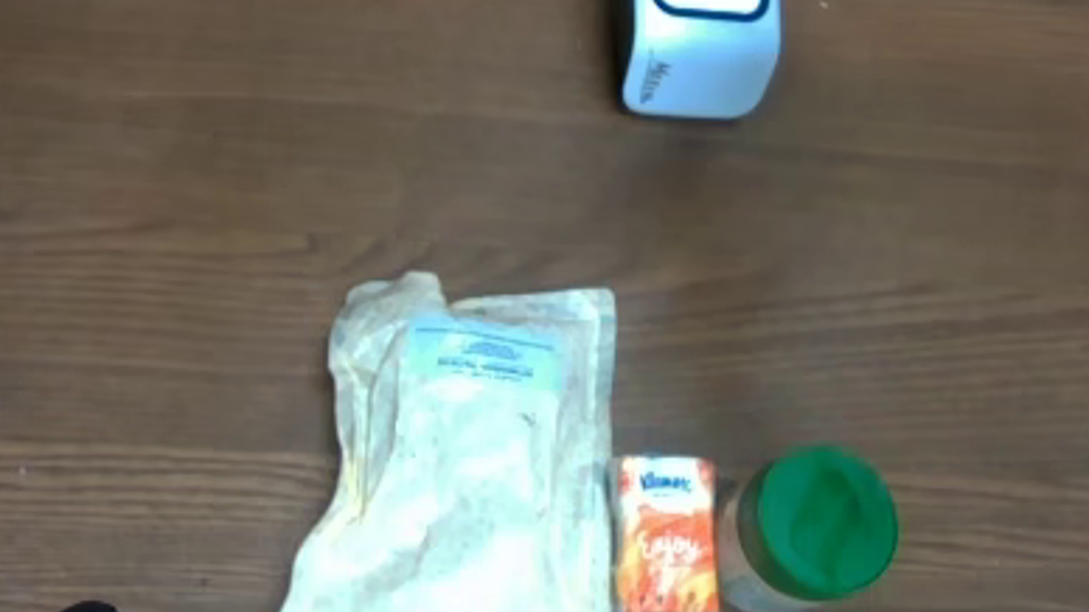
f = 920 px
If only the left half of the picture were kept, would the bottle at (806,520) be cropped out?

yes

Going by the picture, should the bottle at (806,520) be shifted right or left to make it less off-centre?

left

